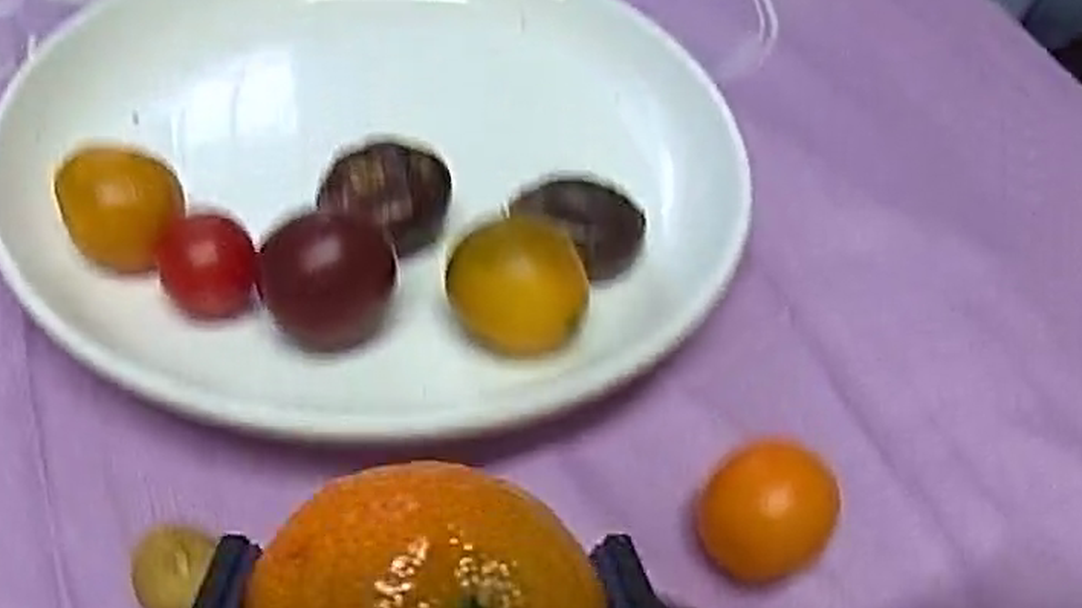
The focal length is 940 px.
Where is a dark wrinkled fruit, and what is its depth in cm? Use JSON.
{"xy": [398, 184], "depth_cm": 28.9}
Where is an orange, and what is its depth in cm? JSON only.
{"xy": [422, 605], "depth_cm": 9.3}
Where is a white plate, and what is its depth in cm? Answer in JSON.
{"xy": [262, 60], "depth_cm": 36.4}
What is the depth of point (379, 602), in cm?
9.4
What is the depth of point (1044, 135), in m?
0.377
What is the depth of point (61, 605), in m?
0.223
